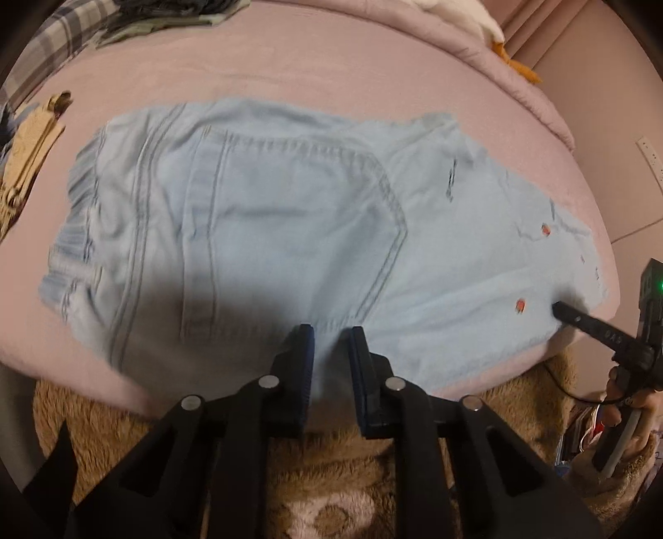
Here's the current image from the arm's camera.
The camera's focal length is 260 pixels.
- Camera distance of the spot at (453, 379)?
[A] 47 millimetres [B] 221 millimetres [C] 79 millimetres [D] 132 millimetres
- [D]
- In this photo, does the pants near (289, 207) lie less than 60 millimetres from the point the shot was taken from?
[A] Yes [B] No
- [B]
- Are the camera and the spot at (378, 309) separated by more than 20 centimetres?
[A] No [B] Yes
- [A]
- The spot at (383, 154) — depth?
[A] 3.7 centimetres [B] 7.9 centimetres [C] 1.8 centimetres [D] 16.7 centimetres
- [D]
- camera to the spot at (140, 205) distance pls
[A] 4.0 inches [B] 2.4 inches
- [A]
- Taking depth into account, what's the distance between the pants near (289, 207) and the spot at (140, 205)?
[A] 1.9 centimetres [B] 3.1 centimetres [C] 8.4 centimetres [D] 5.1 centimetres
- [C]
